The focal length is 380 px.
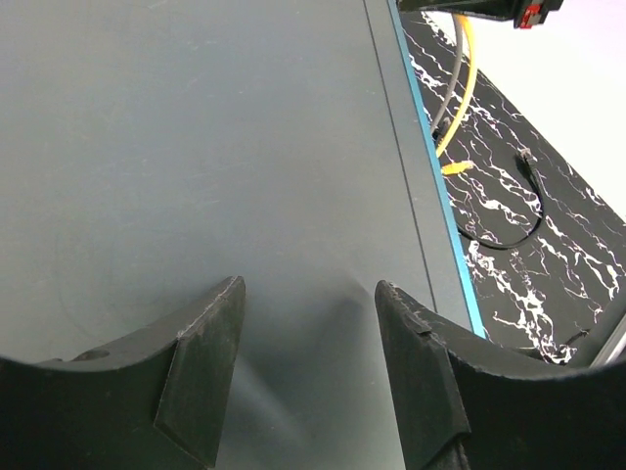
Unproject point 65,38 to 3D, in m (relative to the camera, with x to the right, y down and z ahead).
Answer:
(-0.121, -0.097, 0.183)

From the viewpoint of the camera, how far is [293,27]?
21.1 cm

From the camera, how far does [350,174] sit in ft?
0.601

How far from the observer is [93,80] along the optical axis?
0.583 feet

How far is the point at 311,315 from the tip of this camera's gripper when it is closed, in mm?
14

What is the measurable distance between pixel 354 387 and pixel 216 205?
9.5cm

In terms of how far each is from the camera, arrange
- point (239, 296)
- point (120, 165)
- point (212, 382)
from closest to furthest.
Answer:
point (212, 382) → point (239, 296) → point (120, 165)

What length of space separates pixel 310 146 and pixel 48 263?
12.1cm

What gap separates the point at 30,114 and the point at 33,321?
0.303ft

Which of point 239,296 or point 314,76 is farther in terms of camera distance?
point 314,76

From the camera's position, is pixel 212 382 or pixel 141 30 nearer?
pixel 212 382

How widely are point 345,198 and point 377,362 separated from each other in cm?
7.4

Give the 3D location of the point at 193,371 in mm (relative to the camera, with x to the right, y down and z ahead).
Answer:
(-29, 32, 90)

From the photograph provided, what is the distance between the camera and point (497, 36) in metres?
0.657

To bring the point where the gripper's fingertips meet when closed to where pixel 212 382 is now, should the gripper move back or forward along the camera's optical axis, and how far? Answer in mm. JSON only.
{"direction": "back", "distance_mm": 42}

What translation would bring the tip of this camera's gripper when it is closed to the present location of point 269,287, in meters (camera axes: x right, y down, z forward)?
(-0.017, 0.001, 0.008)

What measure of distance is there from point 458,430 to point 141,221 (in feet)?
0.457

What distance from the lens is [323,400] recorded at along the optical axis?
146 mm

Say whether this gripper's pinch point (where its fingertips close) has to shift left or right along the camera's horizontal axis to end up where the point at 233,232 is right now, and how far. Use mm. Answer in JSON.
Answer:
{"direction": "left", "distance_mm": 33}

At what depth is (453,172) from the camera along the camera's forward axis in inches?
22.87

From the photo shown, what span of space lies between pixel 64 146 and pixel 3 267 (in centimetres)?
5.6

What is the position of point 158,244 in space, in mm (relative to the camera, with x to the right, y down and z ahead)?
(-64, 2, 156)

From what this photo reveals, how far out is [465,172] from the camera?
58.9 cm

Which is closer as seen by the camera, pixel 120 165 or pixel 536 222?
pixel 120 165

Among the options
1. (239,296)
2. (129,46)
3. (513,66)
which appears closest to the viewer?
(239,296)

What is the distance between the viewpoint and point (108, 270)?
0.149 m

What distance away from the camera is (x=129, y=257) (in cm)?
15.2
